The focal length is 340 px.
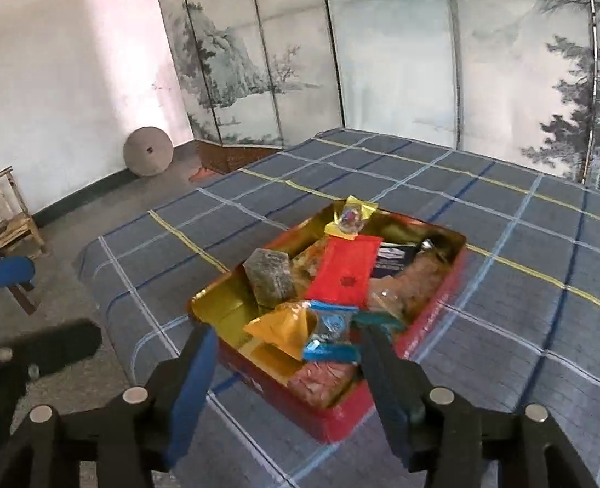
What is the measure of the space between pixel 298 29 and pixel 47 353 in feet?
5.068

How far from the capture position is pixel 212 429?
0.233 meters

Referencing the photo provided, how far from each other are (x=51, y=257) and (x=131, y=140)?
1324 mm

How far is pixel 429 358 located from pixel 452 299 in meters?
0.079

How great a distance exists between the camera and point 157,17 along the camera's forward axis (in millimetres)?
2379

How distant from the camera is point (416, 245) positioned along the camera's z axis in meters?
0.370

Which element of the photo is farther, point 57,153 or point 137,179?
point 137,179

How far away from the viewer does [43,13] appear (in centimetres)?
166.6

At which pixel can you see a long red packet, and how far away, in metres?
[346,276], 0.324 metres

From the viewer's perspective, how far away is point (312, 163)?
0.681 metres

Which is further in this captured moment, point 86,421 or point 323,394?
point 323,394

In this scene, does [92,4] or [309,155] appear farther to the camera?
[92,4]

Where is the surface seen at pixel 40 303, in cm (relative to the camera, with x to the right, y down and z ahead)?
(-144.3, 33.9, 144.8)

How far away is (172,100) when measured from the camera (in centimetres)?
284.6

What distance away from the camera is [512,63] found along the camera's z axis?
0.794m

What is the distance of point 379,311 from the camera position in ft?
0.964

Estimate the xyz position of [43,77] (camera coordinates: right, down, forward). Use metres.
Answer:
(-2.108, -1.382, 1.924)

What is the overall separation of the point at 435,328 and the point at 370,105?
3.839ft

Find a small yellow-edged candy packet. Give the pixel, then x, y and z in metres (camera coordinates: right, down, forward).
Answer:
(352, 215), at (0.059, -0.032, 0.380)
